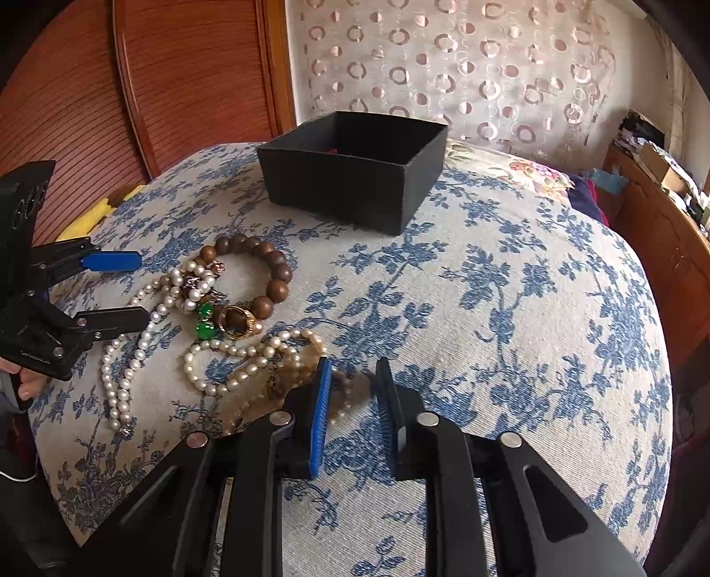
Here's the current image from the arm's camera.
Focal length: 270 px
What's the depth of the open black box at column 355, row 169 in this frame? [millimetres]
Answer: 165 mm.
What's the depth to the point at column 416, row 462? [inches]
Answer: 2.6 in.
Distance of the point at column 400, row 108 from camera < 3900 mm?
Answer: Yep.
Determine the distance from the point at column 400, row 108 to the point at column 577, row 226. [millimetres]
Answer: 1962 mm.
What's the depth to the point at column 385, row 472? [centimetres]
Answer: 10.0 cm.
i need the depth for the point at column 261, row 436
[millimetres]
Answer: 66 mm.
